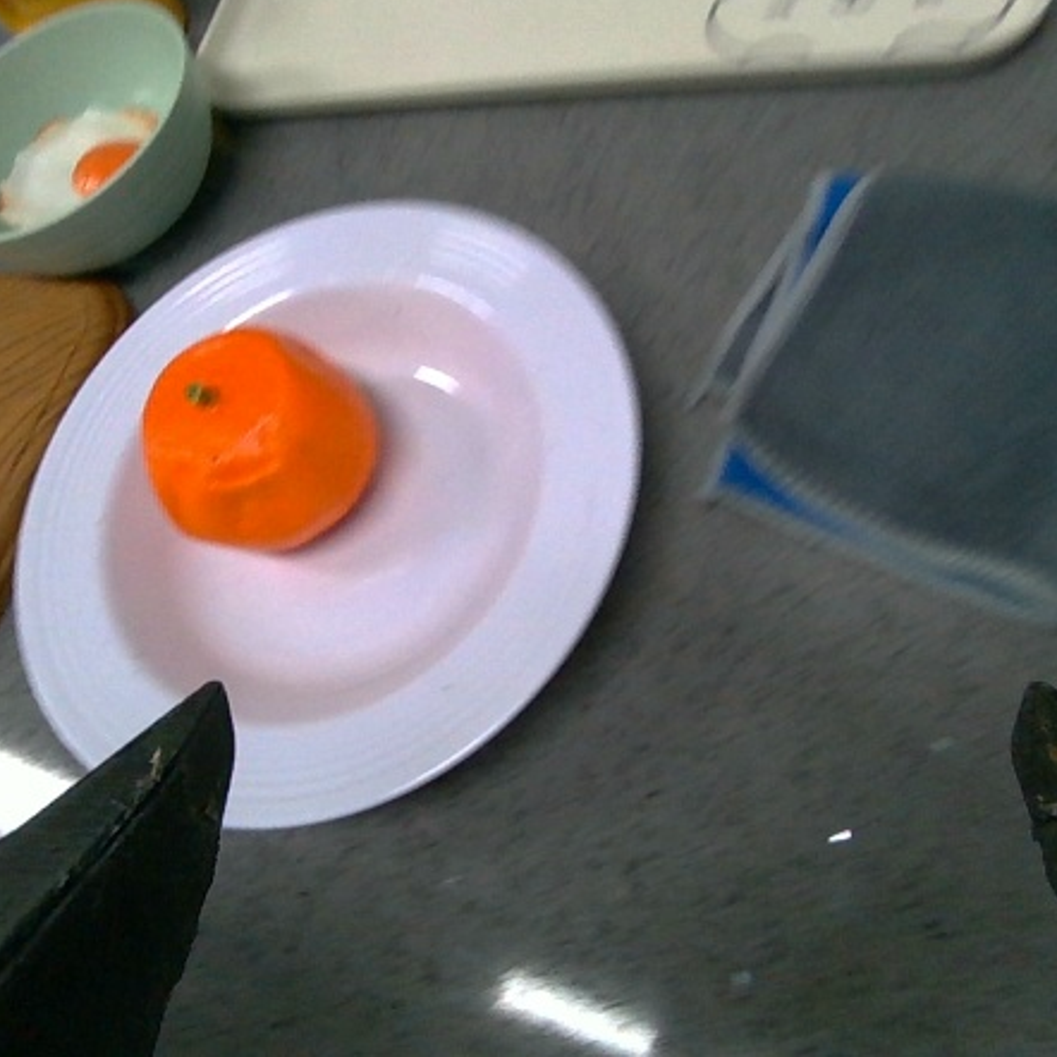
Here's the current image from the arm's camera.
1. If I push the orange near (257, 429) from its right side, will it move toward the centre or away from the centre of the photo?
Away from the centre
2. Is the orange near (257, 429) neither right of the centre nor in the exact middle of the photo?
Yes
